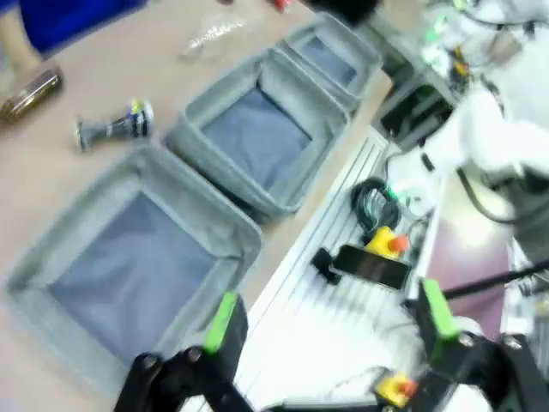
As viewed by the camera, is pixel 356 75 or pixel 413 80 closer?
pixel 356 75

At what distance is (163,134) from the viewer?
1.603 ft

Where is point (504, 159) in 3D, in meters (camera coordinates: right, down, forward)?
(0.568, -0.127, 0.613)

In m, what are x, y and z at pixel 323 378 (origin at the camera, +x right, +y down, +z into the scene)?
(0.106, 0.361, 0.596)

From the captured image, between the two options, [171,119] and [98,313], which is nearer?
[98,313]

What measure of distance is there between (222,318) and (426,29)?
2353 millimetres

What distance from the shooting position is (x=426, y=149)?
0.779m

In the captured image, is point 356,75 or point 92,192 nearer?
point 92,192

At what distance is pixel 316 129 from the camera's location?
61.8cm

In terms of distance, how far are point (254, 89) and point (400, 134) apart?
171.7 cm

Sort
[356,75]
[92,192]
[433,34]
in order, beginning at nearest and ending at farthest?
[92,192]
[356,75]
[433,34]

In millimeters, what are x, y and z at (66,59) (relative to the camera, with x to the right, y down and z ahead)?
(-392, -284, 443)

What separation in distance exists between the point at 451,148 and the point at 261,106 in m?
0.507

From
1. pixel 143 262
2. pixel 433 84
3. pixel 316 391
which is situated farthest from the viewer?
pixel 433 84

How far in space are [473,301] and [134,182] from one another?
0.887 meters

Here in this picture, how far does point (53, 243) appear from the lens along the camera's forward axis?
314 mm

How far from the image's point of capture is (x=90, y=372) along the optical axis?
27.2 centimetres

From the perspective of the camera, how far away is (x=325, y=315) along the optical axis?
66.2 centimetres

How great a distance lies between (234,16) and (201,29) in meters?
0.123

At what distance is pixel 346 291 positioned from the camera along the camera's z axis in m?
0.710

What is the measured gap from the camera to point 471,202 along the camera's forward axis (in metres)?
0.951

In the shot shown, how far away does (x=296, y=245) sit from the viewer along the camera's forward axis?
689 millimetres

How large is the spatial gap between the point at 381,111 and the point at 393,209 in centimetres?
131.0
